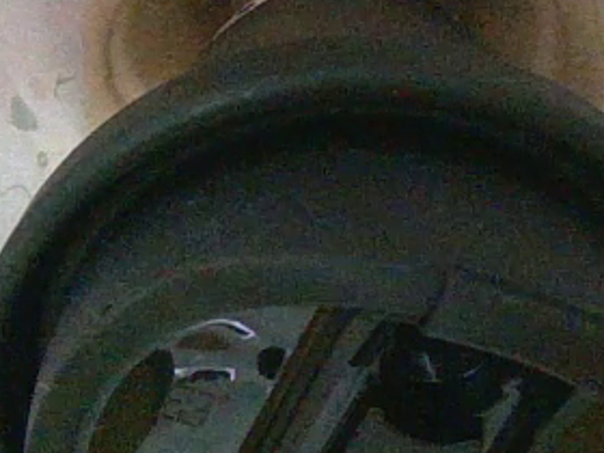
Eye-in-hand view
I need to know which is nearer the camera, point (391, 300) or point (104, 85). Reply in plain English. Looks like point (391, 300).
I'd like to know the distance between point (134, 277) and point (37, 95). Roughly is fine. Reply in plain English. Roughly 11 centimeters.
Depth comparison between point (281, 91) and point (37, 95): which is farther? Reply in plain English. Point (37, 95) is deeper.
Has point (85, 393) got more than 4 centimeters of space between it and the camera? Reply YES or NO. YES
Of the two, point (134, 277) and point (16, 438), which one is farther back? Reply in plain English. Probably point (16, 438).
